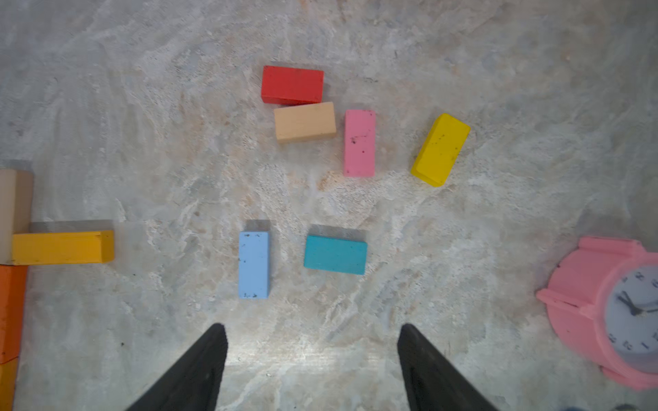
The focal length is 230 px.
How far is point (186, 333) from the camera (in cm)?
23.9
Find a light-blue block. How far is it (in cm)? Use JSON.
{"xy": [254, 240], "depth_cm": 22.9}
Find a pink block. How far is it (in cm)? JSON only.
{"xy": [360, 119], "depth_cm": 22.9}
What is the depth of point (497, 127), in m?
0.242
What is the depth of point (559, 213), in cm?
23.8
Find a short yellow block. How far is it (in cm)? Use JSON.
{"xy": [44, 247], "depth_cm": 22.9}
